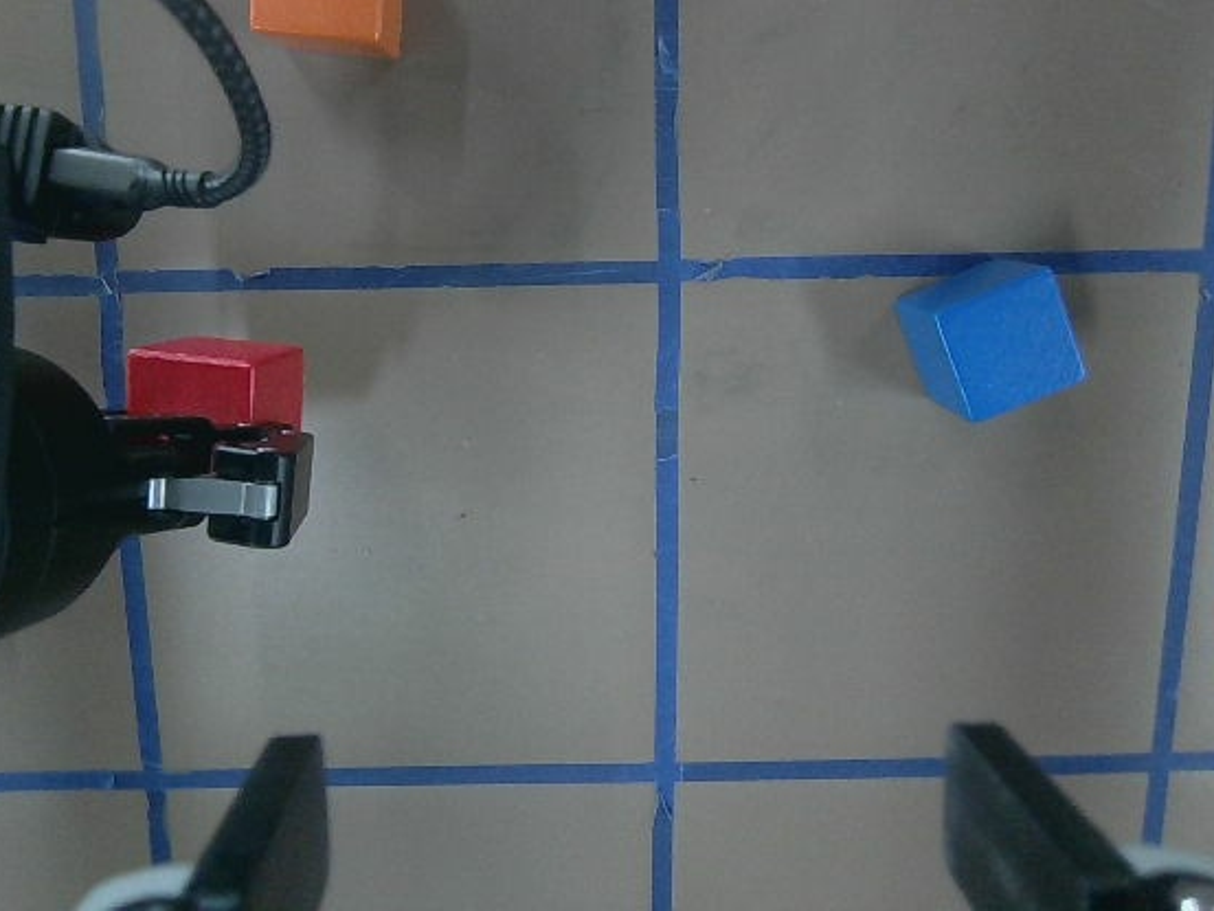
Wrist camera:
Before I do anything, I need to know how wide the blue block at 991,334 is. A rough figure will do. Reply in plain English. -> Maybe 0.06 m.
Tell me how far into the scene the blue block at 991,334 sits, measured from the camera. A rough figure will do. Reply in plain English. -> 0.40 m or so.
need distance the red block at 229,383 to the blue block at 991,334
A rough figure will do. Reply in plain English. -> The distance is about 0.29 m.
